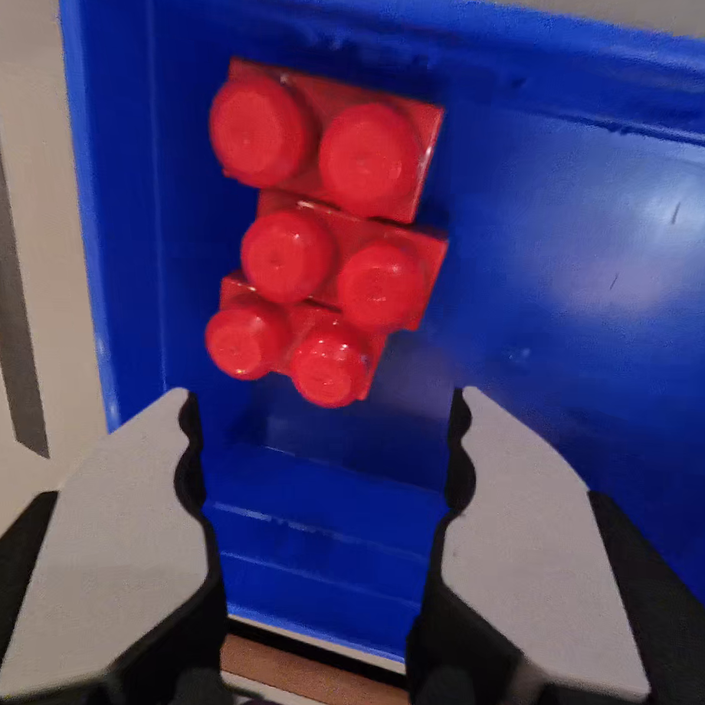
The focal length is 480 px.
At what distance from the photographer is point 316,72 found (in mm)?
163

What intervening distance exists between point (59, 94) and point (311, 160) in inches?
5.59

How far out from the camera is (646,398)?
0.748ft

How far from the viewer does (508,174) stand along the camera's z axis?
201 mm

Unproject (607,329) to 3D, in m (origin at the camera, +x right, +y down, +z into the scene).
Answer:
(0.111, -0.007, 0.218)

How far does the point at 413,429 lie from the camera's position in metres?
0.255

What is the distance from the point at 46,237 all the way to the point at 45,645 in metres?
0.244

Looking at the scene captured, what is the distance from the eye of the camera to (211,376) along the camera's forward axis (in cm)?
20.8

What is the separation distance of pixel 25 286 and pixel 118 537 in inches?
9.62

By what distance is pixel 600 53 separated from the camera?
9.9 cm

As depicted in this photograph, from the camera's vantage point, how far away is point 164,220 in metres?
0.153

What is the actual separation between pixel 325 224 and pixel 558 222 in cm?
10.2

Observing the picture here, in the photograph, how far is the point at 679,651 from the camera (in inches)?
2.33

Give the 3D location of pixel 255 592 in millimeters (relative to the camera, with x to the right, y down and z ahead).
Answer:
(-43, 107, 194)
